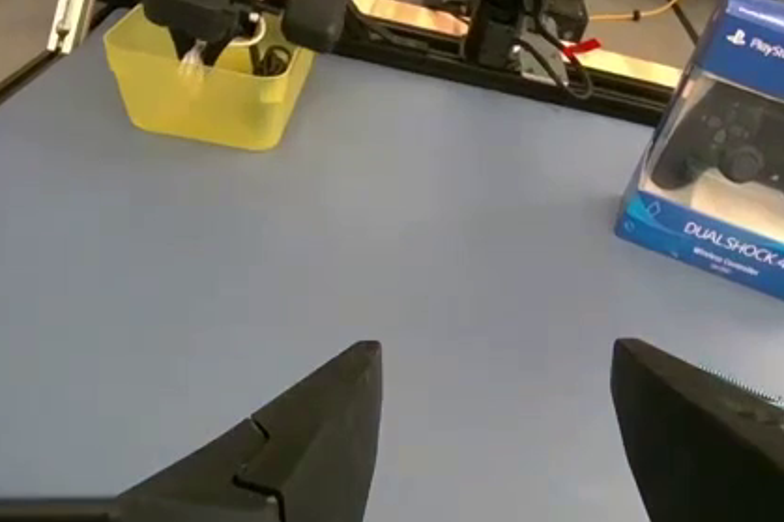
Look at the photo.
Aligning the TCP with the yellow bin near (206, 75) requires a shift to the left.
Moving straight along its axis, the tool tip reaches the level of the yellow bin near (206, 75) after 0.338 meters.
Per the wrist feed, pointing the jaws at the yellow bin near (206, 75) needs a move up.
